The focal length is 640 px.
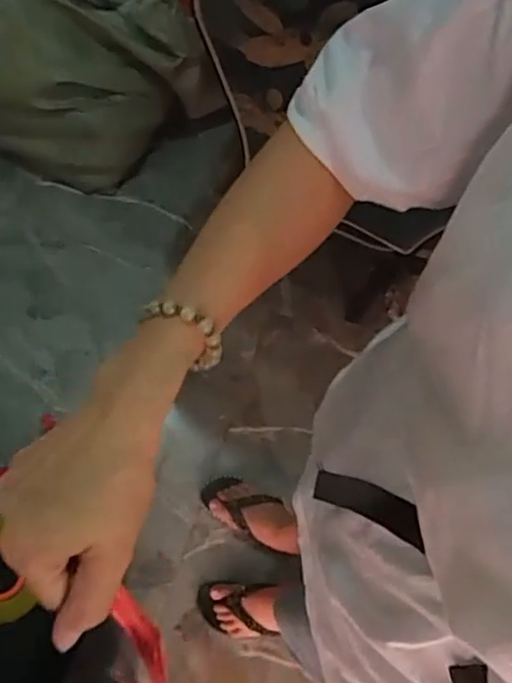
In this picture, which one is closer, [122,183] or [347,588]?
[347,588]

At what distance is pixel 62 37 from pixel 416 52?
1.195m

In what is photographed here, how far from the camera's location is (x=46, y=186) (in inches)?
56.81

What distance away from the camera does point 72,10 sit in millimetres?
1279

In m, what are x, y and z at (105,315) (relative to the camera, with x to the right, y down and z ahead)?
(-0.333, -0.058, 1.394)

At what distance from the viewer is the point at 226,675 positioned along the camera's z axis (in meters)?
1.211

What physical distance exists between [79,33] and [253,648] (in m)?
1.275

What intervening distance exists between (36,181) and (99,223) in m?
0.182

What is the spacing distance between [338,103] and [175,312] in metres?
0.146

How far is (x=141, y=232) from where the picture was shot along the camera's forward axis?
1.449 meters

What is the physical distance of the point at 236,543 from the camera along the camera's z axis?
4.210 ft

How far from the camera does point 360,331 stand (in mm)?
1452

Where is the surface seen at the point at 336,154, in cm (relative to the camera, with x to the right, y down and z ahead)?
(4.5, -10.5, 36.0)

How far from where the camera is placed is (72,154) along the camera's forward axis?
139.0 cm

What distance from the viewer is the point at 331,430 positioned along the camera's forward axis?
60.7 cm

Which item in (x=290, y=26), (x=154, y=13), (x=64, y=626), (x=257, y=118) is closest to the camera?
(x=64, y=626)

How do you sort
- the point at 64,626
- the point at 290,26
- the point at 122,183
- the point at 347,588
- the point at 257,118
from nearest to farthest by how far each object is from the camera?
the point at 64,626
the point at 347,588
the point at 290,26
the point at 257,118
the point at 122,183

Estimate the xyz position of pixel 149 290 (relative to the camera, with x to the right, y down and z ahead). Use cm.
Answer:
(-24.0, -11.6, 142.7)

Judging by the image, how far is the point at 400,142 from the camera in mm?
335

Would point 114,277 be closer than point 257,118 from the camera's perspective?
No

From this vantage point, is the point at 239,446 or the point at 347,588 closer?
the point at 347,588

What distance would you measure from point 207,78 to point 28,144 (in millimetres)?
428

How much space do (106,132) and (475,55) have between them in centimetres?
122.6
